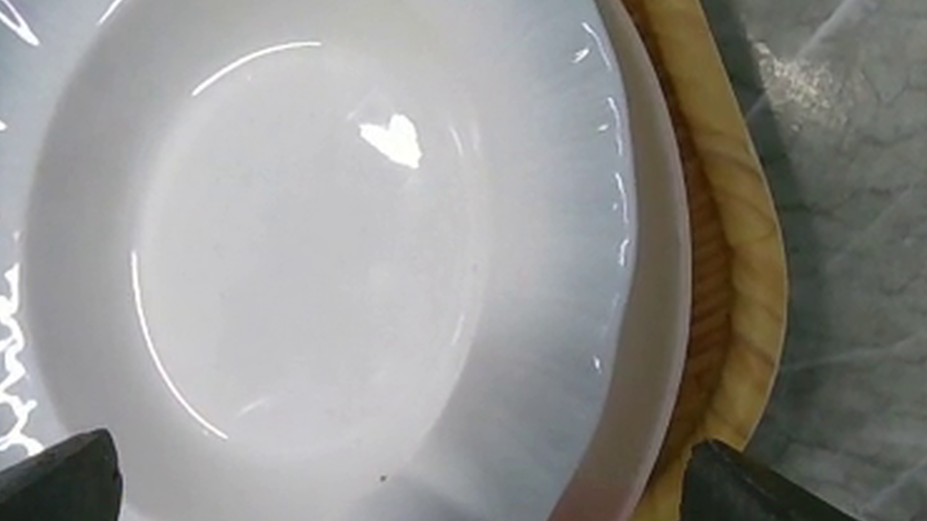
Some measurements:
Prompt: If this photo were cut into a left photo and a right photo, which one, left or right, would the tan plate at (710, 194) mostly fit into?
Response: right

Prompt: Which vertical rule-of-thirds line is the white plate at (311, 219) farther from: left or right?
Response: right

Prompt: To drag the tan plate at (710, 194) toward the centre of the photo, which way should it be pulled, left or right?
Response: left

